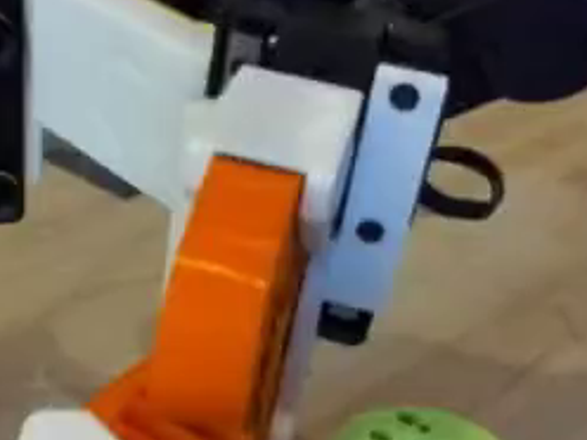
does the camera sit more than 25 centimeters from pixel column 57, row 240 Yes.
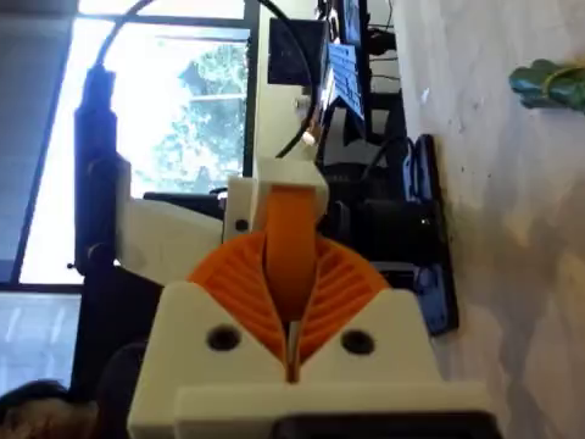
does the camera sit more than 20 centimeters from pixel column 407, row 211 Yes.
